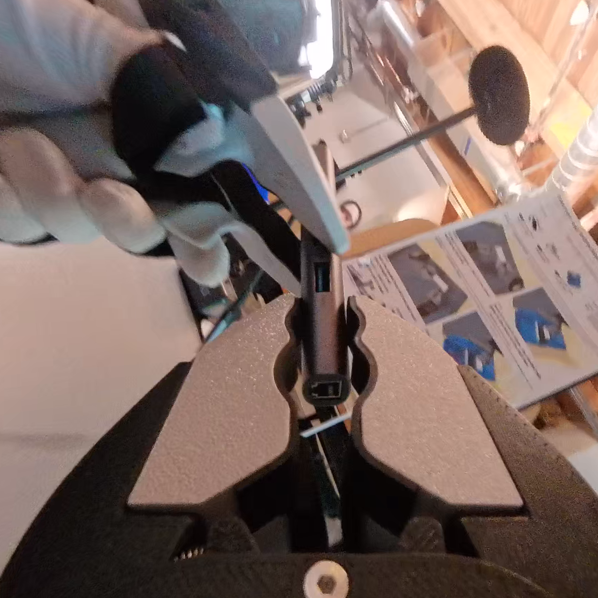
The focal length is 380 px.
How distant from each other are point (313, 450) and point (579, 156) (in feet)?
7.70

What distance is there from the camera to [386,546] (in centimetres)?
149.8

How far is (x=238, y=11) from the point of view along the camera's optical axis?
0.20m

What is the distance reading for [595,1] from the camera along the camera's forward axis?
210.4cm

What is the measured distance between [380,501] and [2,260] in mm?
264

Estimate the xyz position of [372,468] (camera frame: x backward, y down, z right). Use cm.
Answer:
(-6.7, 3.2, 1.4)

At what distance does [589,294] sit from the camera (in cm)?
53.1

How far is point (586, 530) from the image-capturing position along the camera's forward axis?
5.4cm

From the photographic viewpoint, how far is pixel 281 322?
4.36 inches

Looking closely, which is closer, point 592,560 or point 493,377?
point 592,560

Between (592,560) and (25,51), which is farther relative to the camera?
(25,51)

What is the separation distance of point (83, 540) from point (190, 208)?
137 millimetres

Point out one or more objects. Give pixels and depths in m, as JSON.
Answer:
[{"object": "poster sheet", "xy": [510, 288], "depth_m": 0.532}, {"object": "slim grey hub", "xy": [322, 342], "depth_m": 0.119}, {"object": "blue USB port", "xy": [322, 278], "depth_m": 0.134}]

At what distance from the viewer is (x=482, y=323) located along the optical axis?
1.657ft

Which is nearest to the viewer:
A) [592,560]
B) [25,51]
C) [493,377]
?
[592,560]

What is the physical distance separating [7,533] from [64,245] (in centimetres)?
20.4

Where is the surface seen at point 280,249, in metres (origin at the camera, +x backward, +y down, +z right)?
(-0.174, -0.021, -0.007)

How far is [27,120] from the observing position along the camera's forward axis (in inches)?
5.79
